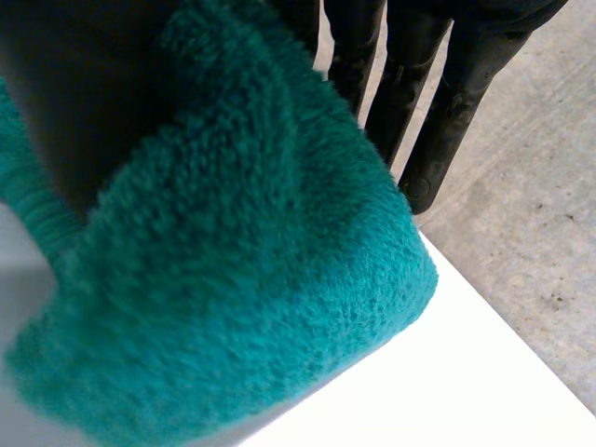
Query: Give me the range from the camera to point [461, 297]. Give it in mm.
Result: Approximately 444 millimetres.
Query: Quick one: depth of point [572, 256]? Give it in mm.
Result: Approximately 512 millimetres.
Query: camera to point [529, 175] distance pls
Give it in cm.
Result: Approximately 54.3 centimetres.
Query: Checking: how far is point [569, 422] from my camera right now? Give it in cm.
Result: Approximately 36.5 centimetres.
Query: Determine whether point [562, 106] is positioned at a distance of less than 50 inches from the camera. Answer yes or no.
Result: Yes.
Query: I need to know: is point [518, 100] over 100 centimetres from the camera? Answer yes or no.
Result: No.
